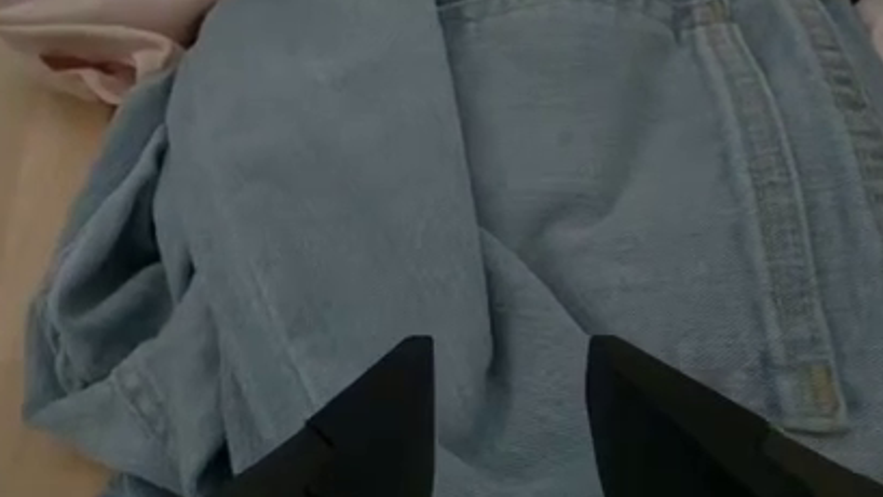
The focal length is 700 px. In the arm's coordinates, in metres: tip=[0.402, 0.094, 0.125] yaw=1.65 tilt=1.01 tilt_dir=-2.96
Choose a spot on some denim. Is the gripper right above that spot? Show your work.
Denim: pixel (521, 130)
Going straight down, the gripper lands at: (530, 482)
Error right in the picture ≈ 0.004 m
Error up in the picture ≈ 0.102 m
Picture right, in the arm's axes = (cos(yaw), sin(yaw)) = (cos(1.65), sin(1.65)) = (-0.079, 0.997)
Picture up, in the arm's axes = (-sin(yaw), cos(yaw)) = (-0.997, -0.079)
Move = error right * picture right + error up * picture up = 0.004 * (-0.079, 0.997) + 0.102 * (-0.997, -0.079) = (-0.102, -0.004) m
Goal = tip + move = (0.402, 0.094) + (-0.102, -0.004) = (0.300, 0.090) m
Length of the move = sqrt((-0.102)^2 + (-0.004)^2) = 0.102 m
Lined up (within 0.02 m)? 0.102 >= 0.02, so no
